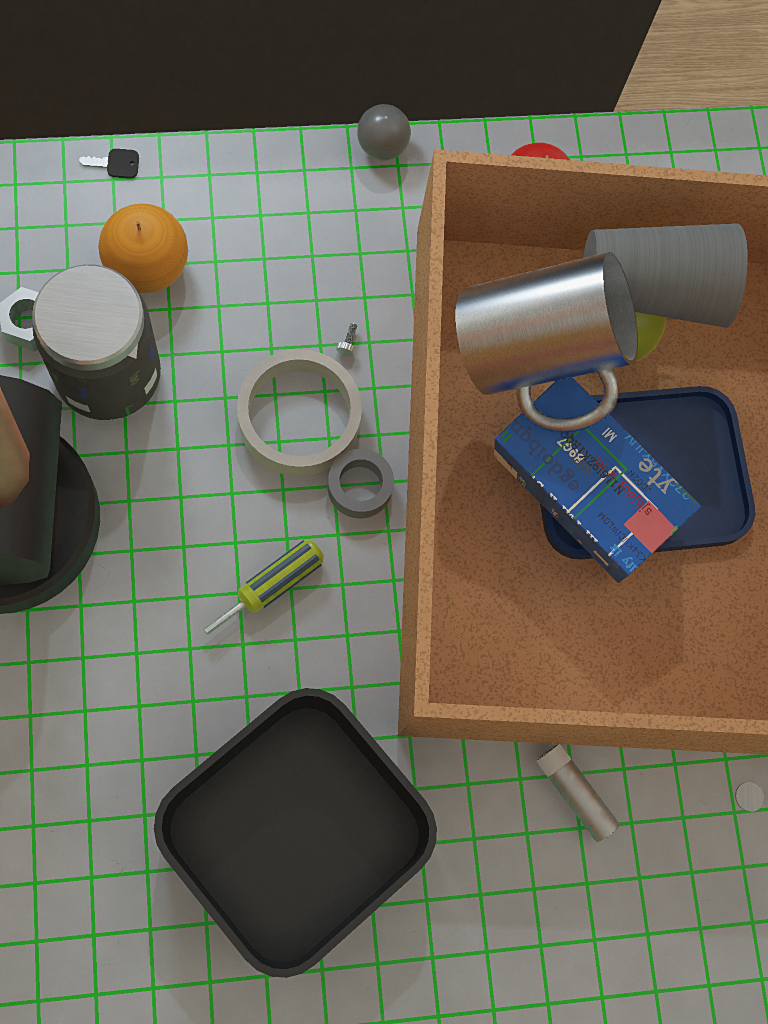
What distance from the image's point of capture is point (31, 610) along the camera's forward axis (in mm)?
937

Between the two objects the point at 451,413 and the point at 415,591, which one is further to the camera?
the point at 451,413

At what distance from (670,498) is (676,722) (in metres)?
0.157

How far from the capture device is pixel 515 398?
100.5 centimetres

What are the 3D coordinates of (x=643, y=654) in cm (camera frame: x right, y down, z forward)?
(19.0, 10.5, 95.9)

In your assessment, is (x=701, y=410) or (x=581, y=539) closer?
(x=581, y=539)

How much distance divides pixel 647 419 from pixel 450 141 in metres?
0.281

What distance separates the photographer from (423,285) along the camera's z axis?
3.105 feet

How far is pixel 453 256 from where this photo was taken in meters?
1.033

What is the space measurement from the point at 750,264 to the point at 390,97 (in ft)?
2.405

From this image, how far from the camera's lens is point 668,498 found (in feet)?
2.929

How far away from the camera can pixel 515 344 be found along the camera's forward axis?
2.814 feet

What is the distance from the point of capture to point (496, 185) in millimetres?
952

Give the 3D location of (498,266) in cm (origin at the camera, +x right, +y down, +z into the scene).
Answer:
(9.1, -19.4, 103.4)

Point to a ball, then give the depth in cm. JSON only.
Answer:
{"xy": [383, 132], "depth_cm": 101.7}

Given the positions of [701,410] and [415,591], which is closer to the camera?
[415,591]

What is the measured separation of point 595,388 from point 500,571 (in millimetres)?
166

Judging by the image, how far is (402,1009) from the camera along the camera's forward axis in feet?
2.899
